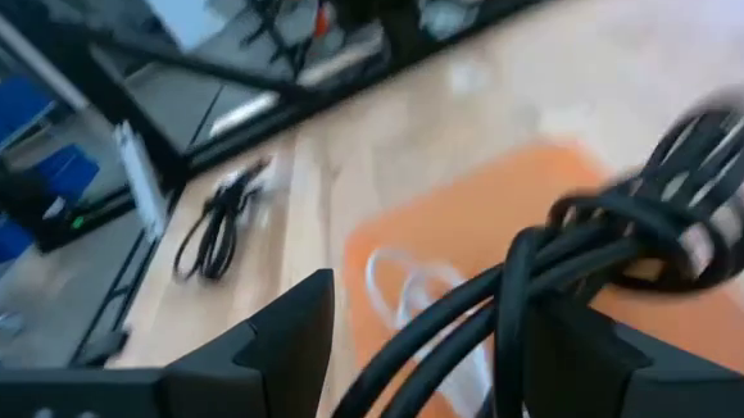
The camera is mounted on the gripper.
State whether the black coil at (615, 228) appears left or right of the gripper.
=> right
